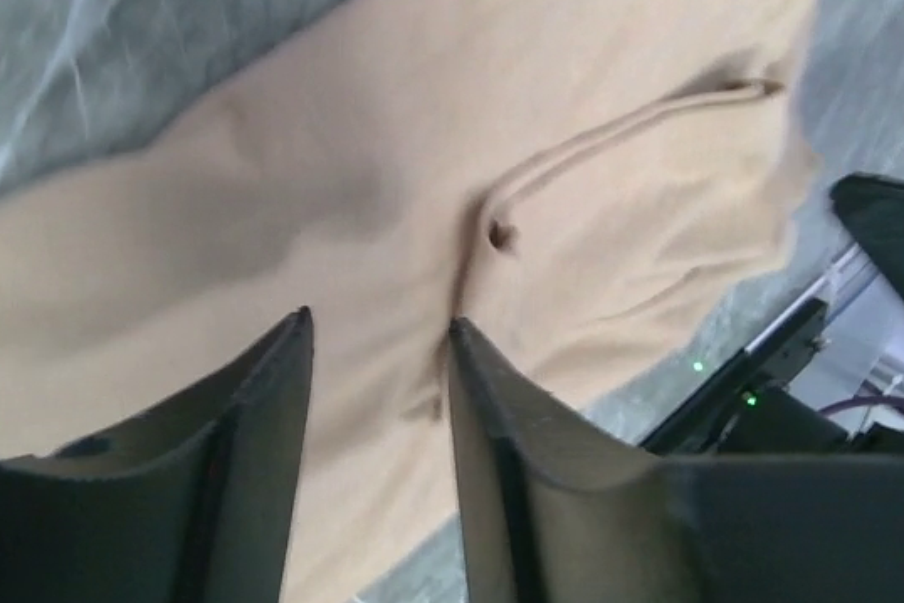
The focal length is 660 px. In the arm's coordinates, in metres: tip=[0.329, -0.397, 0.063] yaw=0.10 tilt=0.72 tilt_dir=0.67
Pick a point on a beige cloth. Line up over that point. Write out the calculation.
Beige cloth: pixel (466, 146)
Where the gripper would land: (290, 251)
Offset right in the picture ≈ 0.060 m
Offset up in the picture ≈ 0.018 m
Picture right, in the arm's axes = (cos(yaw), sin(yaw)) = (cos(0.10), sin(0.10)) = (0.995, 0.100)
Picture up, in the arm's axes = (-sin(yaw), cos(yaw)) = (-0.100, 0.995)
Move = offset right × picture right + offset up × picture up = 0.060 × (0.995, 0.100) + 0.018 × (-0.100, 0.995) = (0.058, 0.024) m
Target = tip + move = (0.329, -0.397) + (0.058, 0.024) = (0.387, -0.373) m
Distance to move = √(0.058² + 0.024²) = 0.063 m
Lined up to begin with (within 0.02 m)? 0.063 ≥ 0.02, so no
